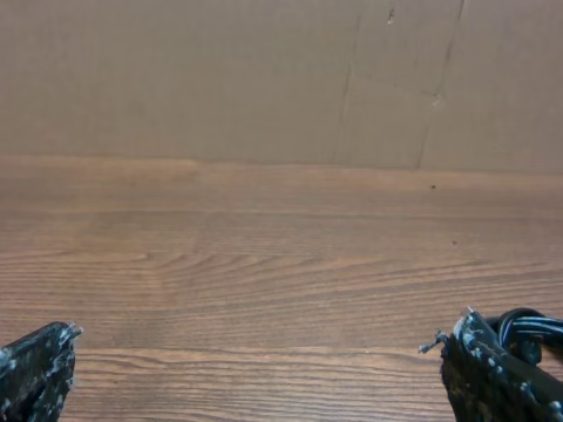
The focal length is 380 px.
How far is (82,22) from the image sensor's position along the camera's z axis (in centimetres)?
50.2

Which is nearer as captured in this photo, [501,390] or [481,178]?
[501,390]

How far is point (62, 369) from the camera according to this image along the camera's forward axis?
0.287 feet

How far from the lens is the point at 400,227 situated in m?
0.480

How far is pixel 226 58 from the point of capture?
0.544 meters

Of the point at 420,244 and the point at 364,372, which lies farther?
the point at 420,244

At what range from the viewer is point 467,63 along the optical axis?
58.5cm

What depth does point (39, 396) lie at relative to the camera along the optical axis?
0.261 ft

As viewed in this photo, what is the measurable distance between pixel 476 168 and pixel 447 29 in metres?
0.239

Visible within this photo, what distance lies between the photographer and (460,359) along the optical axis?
9.0cm

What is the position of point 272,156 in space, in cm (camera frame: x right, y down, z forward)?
(-1.5, -8.9, 62.1)

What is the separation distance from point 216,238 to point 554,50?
0.579 metres

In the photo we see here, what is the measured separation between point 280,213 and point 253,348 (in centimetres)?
21.5

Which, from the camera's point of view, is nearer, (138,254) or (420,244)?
(138,254)

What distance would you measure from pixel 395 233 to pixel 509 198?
23.7 centimetres

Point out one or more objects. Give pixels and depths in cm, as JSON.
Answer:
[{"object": "brown cardboard wall", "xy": [239, 70], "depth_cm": 55.4}]

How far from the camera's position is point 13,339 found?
0.282 m

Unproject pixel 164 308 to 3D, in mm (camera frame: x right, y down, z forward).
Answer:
(-102, 85, 326)
